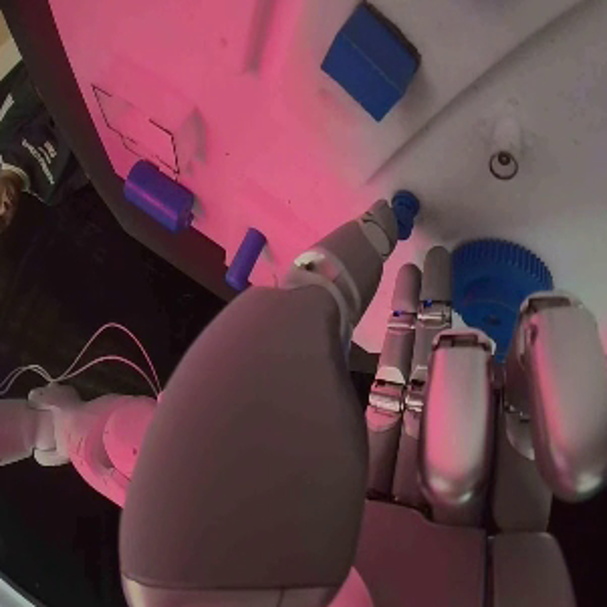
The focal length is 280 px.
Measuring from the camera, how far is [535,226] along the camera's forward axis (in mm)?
90

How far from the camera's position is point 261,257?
23.8 centimetres

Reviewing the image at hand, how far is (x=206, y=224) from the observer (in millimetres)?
274

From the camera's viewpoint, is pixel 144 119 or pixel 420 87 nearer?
pixel 420 87

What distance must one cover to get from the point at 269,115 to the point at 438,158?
7.9cm

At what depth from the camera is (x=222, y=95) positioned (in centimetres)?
12.6

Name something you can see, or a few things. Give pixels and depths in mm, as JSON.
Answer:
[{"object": "blue toothed gear", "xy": [501, 283], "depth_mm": 110}]

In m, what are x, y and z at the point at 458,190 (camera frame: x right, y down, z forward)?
(0.065, -0.041, 0.103)

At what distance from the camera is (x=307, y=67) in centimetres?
8.9

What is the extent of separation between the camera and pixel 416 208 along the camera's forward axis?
0.399 ft

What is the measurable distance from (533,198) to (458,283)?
2.17 inches

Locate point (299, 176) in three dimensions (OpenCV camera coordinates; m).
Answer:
(-0.003, -0.057, 0.150)

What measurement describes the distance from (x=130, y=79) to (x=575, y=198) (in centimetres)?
22.6

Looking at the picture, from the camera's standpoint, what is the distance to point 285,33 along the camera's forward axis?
86 millimetres

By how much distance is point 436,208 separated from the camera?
11.9cm

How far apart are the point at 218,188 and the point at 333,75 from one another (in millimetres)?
157

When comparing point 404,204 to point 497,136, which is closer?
point 497,136

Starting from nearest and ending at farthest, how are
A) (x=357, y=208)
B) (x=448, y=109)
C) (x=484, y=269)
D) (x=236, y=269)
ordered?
(x=448, y=109) < (x=484, y=269) < (x=357, y=208) < (x=236, y=269)
